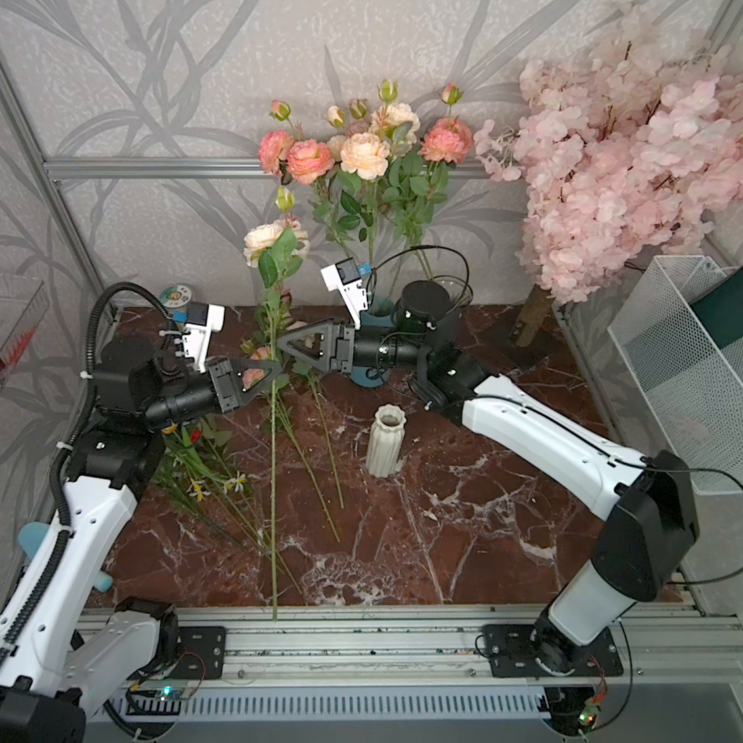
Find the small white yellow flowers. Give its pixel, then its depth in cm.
(194, 491), 85.3 cm
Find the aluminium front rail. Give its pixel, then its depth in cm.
(353, 652), 76.5 cm
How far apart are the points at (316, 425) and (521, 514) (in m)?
0.426
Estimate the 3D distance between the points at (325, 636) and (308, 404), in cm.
44.0
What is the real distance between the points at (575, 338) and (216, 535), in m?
0.986
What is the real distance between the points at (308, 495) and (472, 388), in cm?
46.5
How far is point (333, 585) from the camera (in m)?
0.819
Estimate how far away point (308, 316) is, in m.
1.216
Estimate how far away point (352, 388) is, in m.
1.079
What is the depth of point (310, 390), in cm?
106.6
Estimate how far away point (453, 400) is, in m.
0.569
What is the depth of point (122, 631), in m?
0.593
